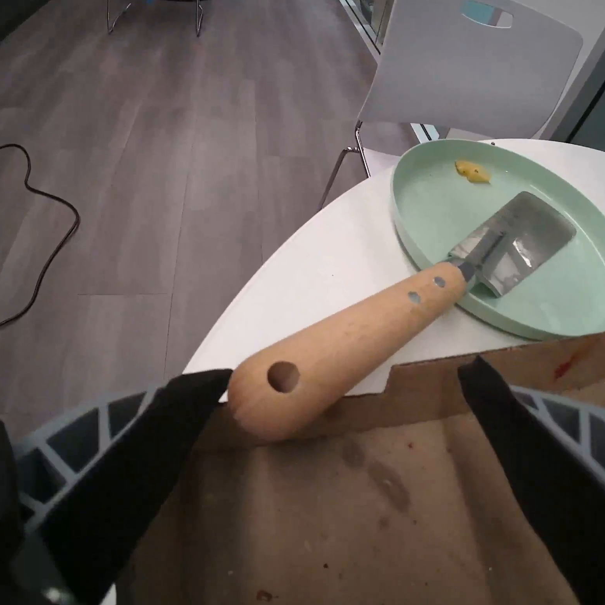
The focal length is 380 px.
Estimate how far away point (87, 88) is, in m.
1.610
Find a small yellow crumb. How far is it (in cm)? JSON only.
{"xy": [474, 172], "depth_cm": 29.8}
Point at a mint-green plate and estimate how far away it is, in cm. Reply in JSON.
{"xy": [584, 290], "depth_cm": 24.6}
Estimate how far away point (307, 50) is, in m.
2.330
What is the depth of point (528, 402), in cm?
8.4
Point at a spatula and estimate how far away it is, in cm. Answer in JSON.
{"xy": [294, 379], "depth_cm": 11.0}
